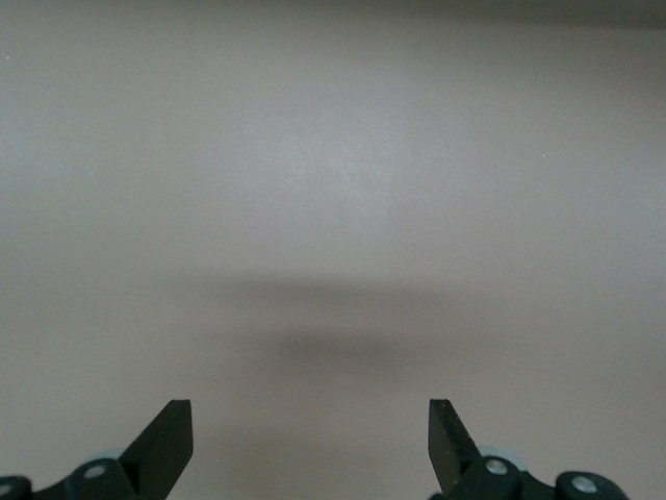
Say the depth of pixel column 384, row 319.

about 20.5in

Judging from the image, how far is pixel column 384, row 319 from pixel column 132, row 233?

about 13.4in

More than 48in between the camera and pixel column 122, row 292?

no

